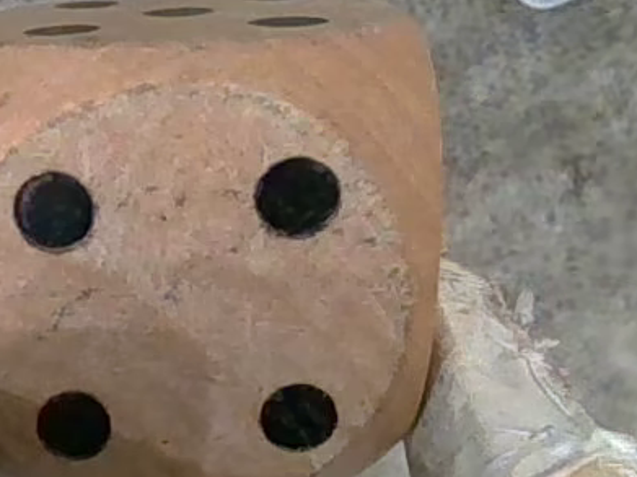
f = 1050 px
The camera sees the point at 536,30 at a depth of 522 millimetres.
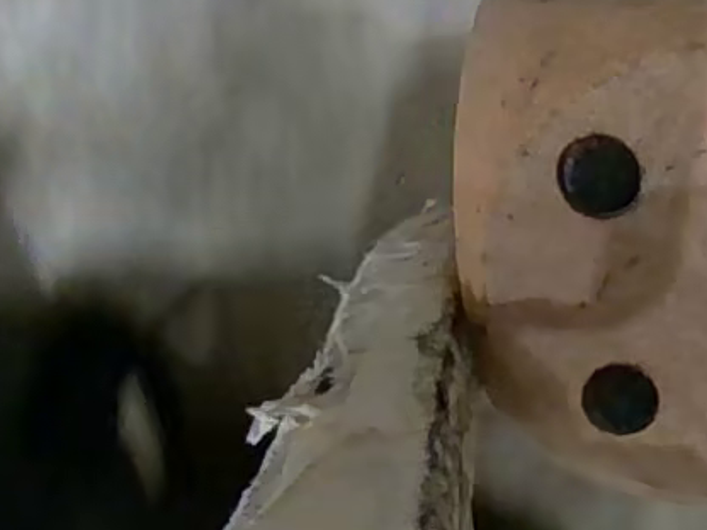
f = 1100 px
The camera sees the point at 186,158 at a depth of 537 millimetres.
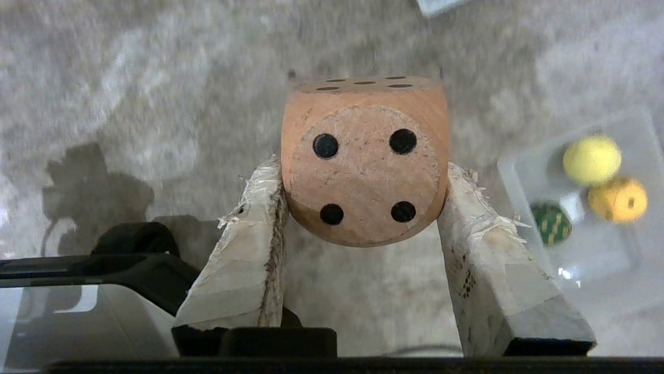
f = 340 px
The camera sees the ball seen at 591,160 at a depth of 446 millimetres.
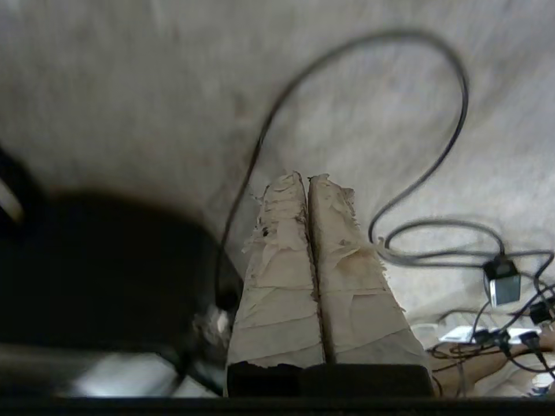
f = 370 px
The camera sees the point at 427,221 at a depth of 541 millimetres.
